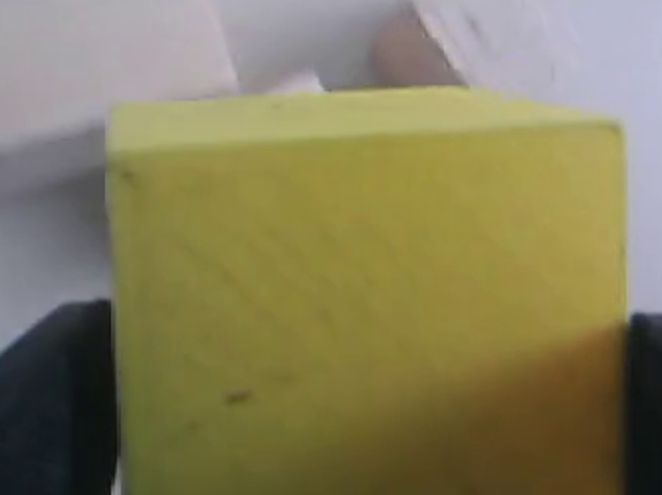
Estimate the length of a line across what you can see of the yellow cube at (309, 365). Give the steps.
Real size ≈ 5.7 cm
Opposite edges: (119, 369), (620, 360)
Size in pixels = sqrt((620 - 119)^2 + (369 - 360)^2) = 501 px
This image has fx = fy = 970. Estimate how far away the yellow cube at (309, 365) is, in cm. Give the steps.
Distance from the camera = focal length * real size / size in pixels = 970 * 5.7 / 501 = 11.0 cm
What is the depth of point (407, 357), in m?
0.110
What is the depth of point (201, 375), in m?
0.103
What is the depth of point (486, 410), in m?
0.112
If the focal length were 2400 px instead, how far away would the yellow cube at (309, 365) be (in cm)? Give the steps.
Distance from the camera = focal length * real size / size in pixels = 2400 * 5.7 / 501 = 27.3 cm
